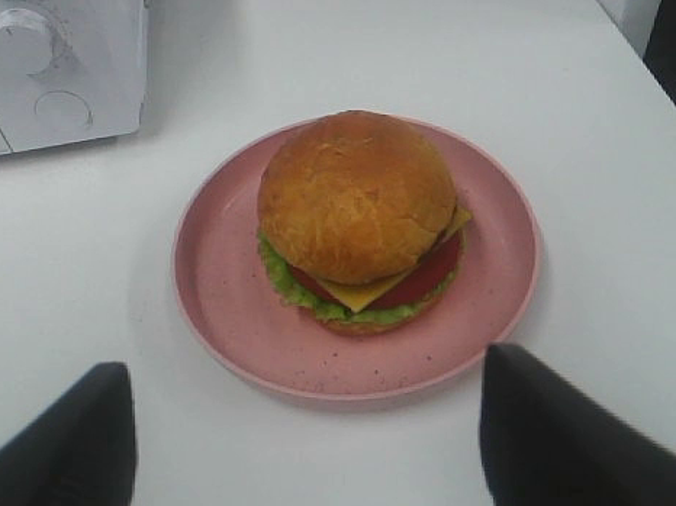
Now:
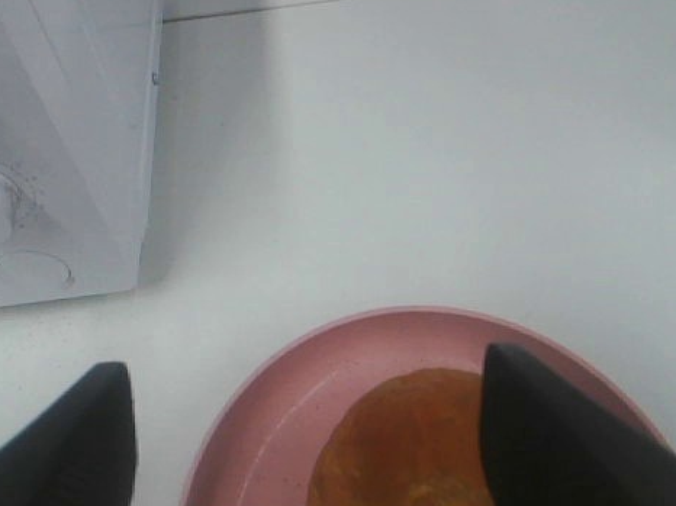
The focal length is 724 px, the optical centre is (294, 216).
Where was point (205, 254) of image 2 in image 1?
[189, 116]
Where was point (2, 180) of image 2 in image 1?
[44, 20]
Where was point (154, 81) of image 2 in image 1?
[145, 5]
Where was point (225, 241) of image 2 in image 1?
[205, 108]
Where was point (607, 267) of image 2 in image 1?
[487, 103]
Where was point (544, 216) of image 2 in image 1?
[443, 76]
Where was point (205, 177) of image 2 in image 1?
[188, 70]
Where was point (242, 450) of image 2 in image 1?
[221, 219]
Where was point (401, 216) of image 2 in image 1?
[337, 84]
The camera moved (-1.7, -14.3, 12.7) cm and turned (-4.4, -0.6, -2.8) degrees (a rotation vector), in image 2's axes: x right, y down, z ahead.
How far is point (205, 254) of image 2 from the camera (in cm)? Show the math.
In image 1: (189, 116)
Lens distortion: small
With the camera's turn undone = (189, 116) rotated by (4.4, 0.6, 2.8) degrees = (202, 54)
Disparity in y = 54 − 254 = -200 px
Pixels from centre = 54 − 216 = -162 px
Depth = (focal length × move down − pixels from centre × move ahead) / disparity = (724 × (-14.3) − (-162) × 12.7) / (-200) = (-10353.2 − (-2057.4)) / (-200) = -8295.8 / (-200) = 41.5 cm
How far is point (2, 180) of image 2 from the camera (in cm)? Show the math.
In image 1: (44, 20)
Lens distortion: small
With the camera's turn undone = (44, 20) rotated by (4.4, 0.6, 2.8) degrees = (58, -52)
Disparity in y = -52 − 180 = -232 px
Pixels from centre = -52 − 216 = -268 px
Depth = (focal length × move down − pixels from centre × move ahead) / disparity = (724 × (-14.3) − (-268) × 12.7) / (-232) = (-10353.2 − (-3403.6)) / (-232) = -6949.6 / (-232) = 30.0 cm
